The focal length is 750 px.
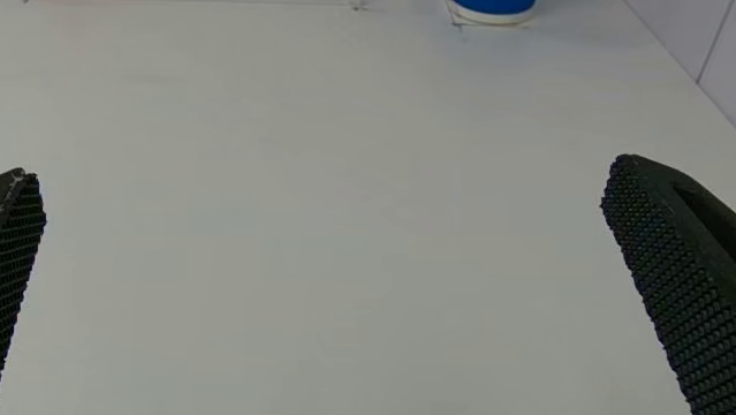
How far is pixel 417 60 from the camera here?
0.47m

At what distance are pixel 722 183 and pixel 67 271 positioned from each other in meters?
0.31

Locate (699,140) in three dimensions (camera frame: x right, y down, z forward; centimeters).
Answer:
(17.4, -3.6, 42.6)

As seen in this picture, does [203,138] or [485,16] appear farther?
[485,16]

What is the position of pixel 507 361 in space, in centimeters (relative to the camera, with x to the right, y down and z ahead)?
(5.0, 5.7, 28.4)

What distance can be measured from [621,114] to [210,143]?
0.750 ft

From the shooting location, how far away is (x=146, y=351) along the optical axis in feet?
0.87

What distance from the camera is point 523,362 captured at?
0.932 ft

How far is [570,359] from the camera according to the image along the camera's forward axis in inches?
11.34

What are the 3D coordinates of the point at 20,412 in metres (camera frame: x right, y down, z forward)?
(-0.117, 0.069, 0.238)

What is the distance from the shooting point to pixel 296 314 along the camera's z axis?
11.38 inches

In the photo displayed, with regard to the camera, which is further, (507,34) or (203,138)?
(507,34)

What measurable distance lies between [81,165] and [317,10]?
22.5 cm

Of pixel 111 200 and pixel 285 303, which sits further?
pixel 111 200

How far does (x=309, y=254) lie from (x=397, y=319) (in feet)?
0.16

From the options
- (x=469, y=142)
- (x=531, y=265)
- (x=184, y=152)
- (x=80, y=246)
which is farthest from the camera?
(x=469, y=142)

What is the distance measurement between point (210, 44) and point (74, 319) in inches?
9.36

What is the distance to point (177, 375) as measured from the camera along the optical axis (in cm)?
25.9

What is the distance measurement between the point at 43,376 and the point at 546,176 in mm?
251

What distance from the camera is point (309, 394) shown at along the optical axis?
260mm

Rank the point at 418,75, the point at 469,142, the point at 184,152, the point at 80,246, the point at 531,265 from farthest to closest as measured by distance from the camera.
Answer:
the point at 418,75
the point at 469,142
the point at 184,152
the point at 531,265
the point at 80,246

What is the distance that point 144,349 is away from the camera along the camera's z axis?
0.27m

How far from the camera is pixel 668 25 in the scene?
514 millimetres
